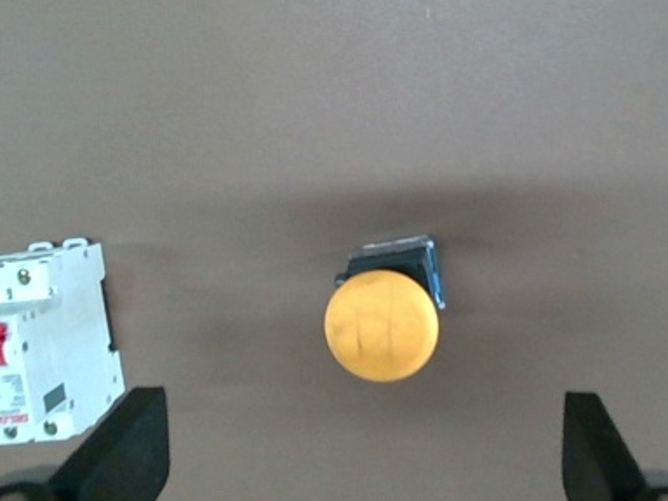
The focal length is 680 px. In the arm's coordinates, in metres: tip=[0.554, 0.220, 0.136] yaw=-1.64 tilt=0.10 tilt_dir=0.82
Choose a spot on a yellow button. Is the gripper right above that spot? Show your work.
Yellow button: at (381, 322)
Going straight down, the gripper lands at: (398, 327)
Gap right in the image ≈ -0.005 m
Gap up in the image ≈ 0.002 m
Image right, in the arm's axes = (cos(yaw), sin(yaw)) = (cos(-1.64), sin(-1.64)) = (-0.069, -0.998)
Image up, in the arm's axes = (-sin(yaw), cos(yaw)) = (0.998, -0.069)
Move = gap right × image right + gap up × image up = -0.005 × (-0.069, -0.998) + 0.002 × (0.998, -0.069) = (0.002, 0.005) m
New position = tip + move = (0.554, 0.220) + (0.002, 0.005) = (0.556, 0.225) m
Length of the move = √(0.002² + 0.005²) = 0.005 m
Lined up (within 0.02 m)? 0.005 < 0.02, so yes
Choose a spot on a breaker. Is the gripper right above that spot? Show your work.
Breaker: at (21, 340)
Going straight down, the gripper lands at: (398, 327)
Gap right in the image ≈ -0.145 m
Gap up in the image ≈ -0.010 m
Image right, in the arm's axes = (cos(yaw), sin(yaw)) = (cos(-1.64), sin(-1.64)) = (-0.069, -0.998)
Image up, in the arm's axes = (-sin(yaw), cos(yaw)) = (0.998, -0.069)
Move = gap right × image right + gap up × image up = -0.145 × (-0.069, -0.998) + (-0.010) × (0.998, -0.069) = (0.000, 0.145) m
New position = tip + move = (0.554, 0.220) + (0.000, 0.145) = (0.554, 0.365) m
Length of the move = √(0.000² + 0.145²) = 0.145 m
Lined up (within 0.02 m)? 0.145 ≥ 0.02, so no
